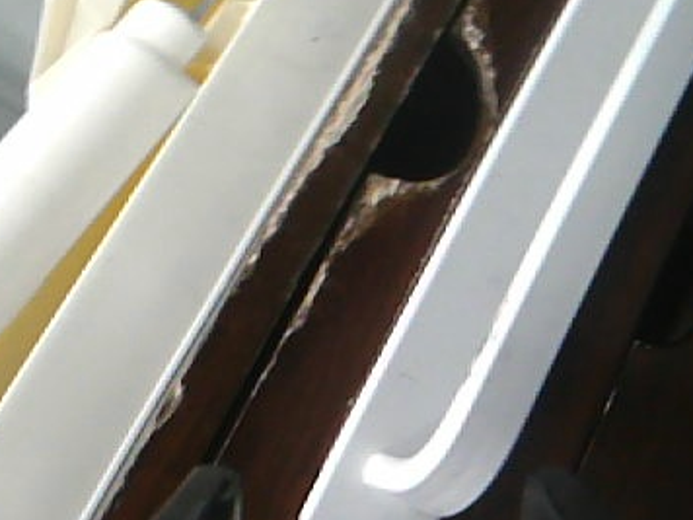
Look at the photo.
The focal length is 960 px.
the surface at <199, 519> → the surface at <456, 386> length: 124 mm.
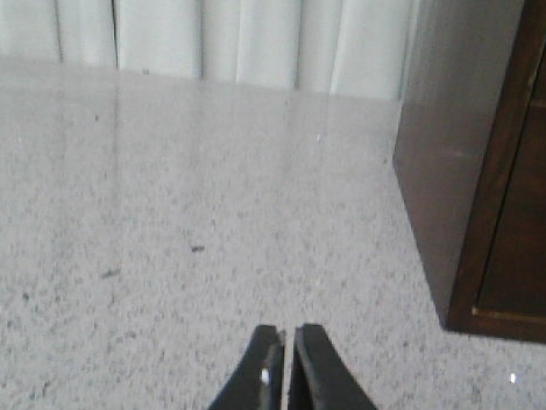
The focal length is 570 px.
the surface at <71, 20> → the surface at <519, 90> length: 643 mm.
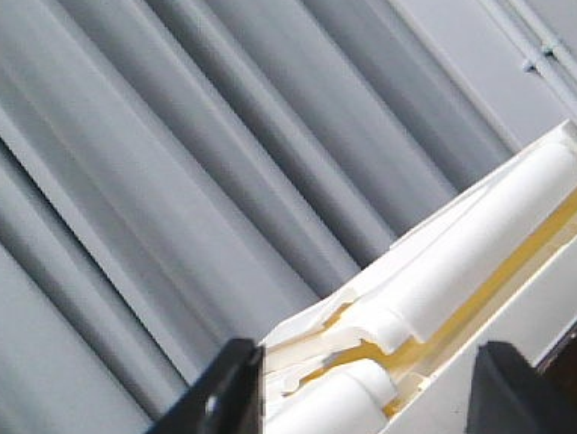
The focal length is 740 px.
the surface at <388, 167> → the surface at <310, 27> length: 214 mm.
